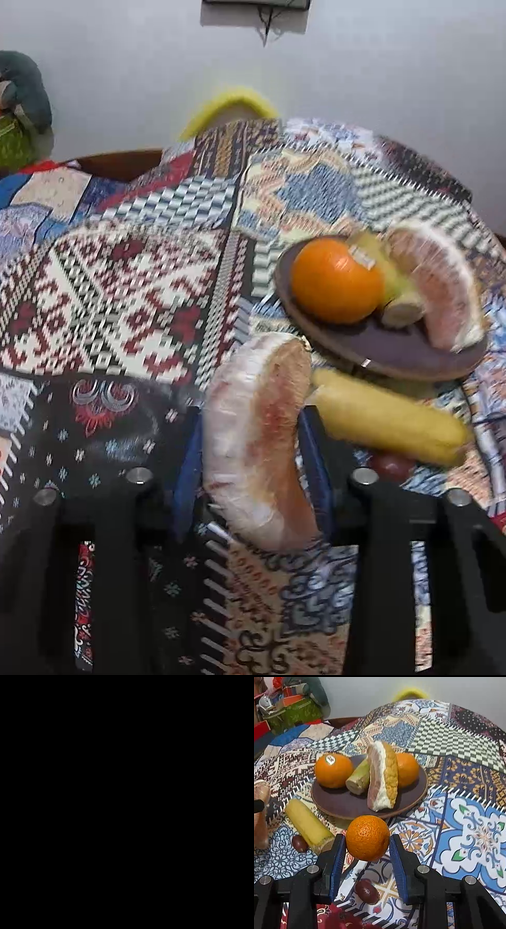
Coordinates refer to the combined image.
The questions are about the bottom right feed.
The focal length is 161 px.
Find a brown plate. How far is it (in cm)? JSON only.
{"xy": [342, 804], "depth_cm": 24.1}
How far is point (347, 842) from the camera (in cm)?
11.7
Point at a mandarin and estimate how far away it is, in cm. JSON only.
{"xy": [368, 838], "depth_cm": 11.1}
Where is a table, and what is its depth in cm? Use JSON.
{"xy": [487, 790], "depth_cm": 21.1}
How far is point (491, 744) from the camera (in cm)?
34.9
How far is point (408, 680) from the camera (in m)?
1.021
